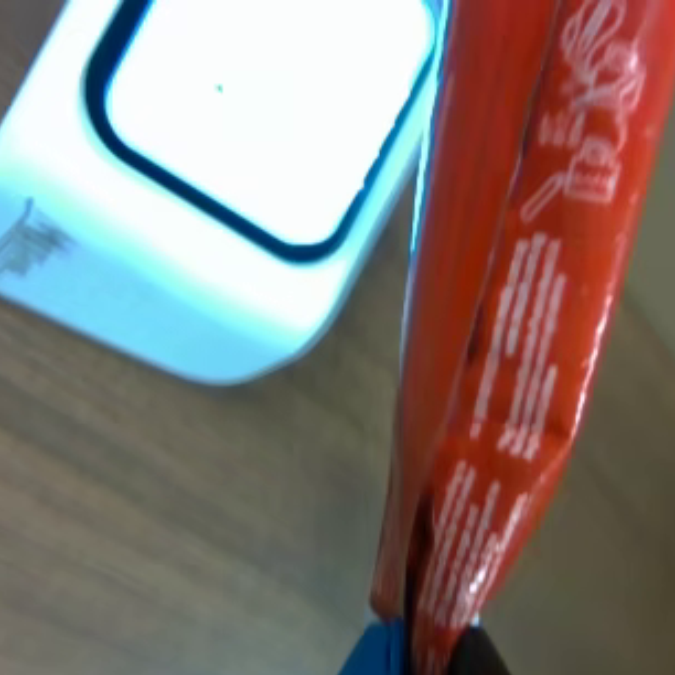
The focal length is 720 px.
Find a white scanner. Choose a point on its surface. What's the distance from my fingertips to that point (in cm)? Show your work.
Where the fingertips would meet: pixel (426, 658), depth ≈ 9.5 cm
White scanner: pixel (186, 184), depth ≈ 16.5 cm
Ahead = object depth - fingertip depth = 16.5 - 9.5 = 7.0 cm
Right of the fingertips ≈ -5.6 cm
Down from the fingertips ≈ -8.4 cm
Straight-line distance = √(ahead² + right² + down²) = √(7.0² + (-5.6)² + (-8.4)²) = 12.3 cm
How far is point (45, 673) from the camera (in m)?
0.196
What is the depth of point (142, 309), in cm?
18.8
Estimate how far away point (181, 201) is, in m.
0.165
